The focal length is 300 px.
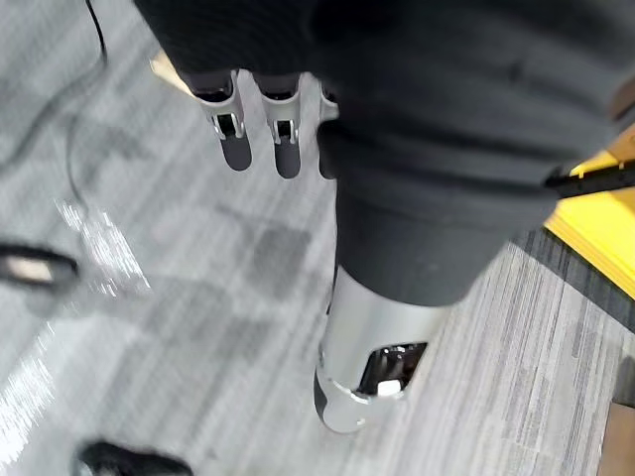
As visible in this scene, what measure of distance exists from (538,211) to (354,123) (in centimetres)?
4.5

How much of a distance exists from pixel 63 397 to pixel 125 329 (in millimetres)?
122

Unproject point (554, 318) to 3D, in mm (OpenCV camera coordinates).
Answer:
(617, 197, 815)

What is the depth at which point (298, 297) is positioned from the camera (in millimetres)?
569

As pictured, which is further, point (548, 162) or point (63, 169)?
point (63, 169)

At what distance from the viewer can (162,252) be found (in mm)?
524

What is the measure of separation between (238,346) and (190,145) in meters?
0.380

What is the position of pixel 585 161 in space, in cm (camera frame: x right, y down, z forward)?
(5.4, -1.8, 6.2)

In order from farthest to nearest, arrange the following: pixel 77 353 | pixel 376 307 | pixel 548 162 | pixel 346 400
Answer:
pixel 77 353 → pixel 346 400 → pixel 376 307 → pixel 548 162

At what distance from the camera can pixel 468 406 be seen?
686mm

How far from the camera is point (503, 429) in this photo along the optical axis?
711 millimetres

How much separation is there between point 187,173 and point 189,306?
0.243m

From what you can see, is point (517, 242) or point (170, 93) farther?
point (517, 242)

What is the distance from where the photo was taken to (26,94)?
495 mm

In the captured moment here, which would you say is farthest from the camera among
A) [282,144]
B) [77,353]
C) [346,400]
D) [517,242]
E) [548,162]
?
[517,242]

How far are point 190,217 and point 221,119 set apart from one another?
16.93 inches

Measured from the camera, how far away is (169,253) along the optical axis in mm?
527

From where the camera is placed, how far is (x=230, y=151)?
18.3cm

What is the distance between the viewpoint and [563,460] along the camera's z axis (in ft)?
2.536

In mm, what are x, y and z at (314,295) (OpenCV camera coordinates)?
(-24, 94, 580)

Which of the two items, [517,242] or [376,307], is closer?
[376,307]

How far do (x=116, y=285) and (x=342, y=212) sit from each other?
0.554 metres

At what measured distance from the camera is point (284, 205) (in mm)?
589
